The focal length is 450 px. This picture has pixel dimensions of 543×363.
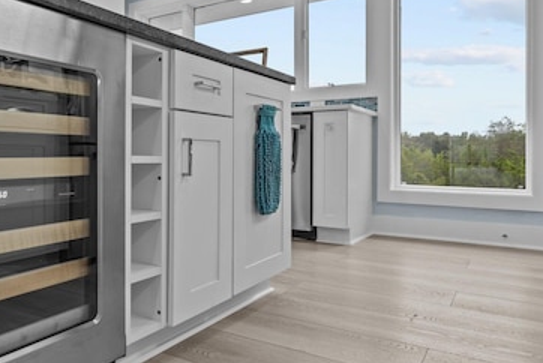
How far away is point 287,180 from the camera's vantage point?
201 centimetres

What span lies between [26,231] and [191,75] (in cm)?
67

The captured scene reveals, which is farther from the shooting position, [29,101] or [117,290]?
[117,290]

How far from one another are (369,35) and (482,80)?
0.90 meters

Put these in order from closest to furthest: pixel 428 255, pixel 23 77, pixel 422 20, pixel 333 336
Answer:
pixel 23 77, pixel 333 336, pixel 428 255, pixel 422 20

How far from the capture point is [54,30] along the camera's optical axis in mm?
904

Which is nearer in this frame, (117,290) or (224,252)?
(117,290)

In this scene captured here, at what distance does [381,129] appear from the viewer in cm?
364

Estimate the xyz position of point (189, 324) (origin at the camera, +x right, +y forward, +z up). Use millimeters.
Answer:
(-280, 1529, -477)

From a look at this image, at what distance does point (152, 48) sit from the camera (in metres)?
1.21

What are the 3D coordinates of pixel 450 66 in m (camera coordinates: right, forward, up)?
(1.33, 3.55, 0.87)

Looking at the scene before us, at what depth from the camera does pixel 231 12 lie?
4670mm

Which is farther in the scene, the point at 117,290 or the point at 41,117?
the point at 117,290

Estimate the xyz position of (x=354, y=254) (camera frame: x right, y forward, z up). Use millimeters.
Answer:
(498, 2904, -441)

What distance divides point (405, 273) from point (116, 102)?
1861 mm

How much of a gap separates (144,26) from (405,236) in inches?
113

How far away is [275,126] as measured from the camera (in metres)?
1.89

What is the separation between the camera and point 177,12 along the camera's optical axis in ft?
16.5

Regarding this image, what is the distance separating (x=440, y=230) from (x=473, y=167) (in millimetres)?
524

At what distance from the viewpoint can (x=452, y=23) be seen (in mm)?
3549

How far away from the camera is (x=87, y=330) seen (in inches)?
40.9

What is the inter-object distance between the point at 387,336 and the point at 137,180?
3.18 feet

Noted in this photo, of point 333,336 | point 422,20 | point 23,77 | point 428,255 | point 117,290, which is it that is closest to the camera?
point 23,77
